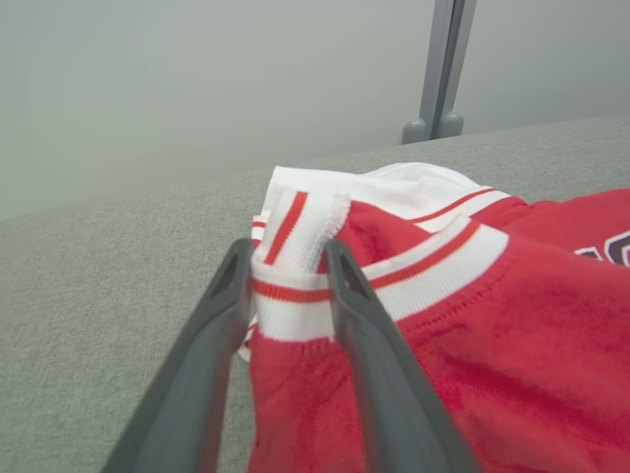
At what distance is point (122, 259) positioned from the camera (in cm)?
22.4

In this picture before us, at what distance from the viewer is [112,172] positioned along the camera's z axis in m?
0.58

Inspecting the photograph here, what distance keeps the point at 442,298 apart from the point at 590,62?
2.288 ft

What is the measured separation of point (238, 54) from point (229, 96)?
0.07m

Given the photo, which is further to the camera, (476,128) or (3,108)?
(476,128)

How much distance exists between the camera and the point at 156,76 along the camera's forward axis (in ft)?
1.58

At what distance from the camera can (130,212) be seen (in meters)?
0.27

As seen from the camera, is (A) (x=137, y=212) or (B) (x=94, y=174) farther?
(B) (x=94, y=174)

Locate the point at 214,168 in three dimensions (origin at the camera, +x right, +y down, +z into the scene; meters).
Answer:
(-0.181, -0.123, 0.600)

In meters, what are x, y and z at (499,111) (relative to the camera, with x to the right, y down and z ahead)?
(0.335, -0.227, 0.613)

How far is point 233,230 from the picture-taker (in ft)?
0.77

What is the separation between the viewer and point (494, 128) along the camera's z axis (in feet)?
2.08

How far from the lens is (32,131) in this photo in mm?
510

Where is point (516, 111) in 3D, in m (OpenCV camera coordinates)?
(0.369, -0.229, 0.618)

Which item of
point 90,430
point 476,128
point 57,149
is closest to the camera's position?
point 90,430

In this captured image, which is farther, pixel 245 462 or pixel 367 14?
pixel 367 14

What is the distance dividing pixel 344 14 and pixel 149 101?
316 millimetres

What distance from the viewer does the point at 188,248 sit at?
8.84 inches

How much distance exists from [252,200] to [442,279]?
0.574 ft

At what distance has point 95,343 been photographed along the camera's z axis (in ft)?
0.58

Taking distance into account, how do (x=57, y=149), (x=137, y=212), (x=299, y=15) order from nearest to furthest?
1. (x=137, y=212)
2. (x=299, y=15)
3. (x=57, y=149)

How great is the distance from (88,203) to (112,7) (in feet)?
0.99

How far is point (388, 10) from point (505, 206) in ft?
1.30
